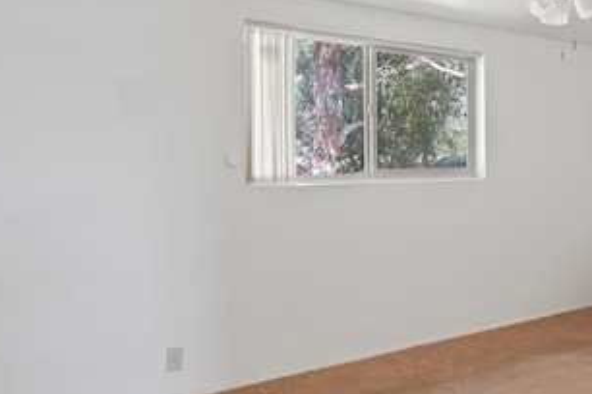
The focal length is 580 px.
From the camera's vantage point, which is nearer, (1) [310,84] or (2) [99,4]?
(2) [99,4]

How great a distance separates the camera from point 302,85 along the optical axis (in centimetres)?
357

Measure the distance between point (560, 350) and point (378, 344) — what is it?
1.19 meters

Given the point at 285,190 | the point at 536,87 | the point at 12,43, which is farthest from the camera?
the point at 536,87

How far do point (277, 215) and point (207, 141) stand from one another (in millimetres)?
578

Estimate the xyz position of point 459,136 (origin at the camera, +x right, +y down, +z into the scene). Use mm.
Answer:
(1216, -450, 4111)

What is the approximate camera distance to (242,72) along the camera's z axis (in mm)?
3318

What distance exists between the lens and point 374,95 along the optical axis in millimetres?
3754

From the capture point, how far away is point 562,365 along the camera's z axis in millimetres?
3310

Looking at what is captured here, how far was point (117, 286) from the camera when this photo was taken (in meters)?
3.11

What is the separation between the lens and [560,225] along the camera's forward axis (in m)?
4.43

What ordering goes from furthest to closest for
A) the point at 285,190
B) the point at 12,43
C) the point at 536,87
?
the point at 536,87, the point at 285,190, the point at 12,43

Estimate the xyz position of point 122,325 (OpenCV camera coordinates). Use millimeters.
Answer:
(-823, 628, 3138)

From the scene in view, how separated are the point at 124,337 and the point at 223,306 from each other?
19.6 inches

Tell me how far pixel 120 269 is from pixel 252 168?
0.86 m

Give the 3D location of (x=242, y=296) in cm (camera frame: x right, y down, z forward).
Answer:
(-27, 55, 338)

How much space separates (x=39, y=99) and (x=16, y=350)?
1145mm

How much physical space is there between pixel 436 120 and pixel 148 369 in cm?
238

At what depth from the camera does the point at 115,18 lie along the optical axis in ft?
9.97

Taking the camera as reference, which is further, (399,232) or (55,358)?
(399,232)

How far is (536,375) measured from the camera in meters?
3.19

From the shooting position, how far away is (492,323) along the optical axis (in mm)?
4152

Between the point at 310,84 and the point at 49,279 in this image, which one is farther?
the point at 310,84
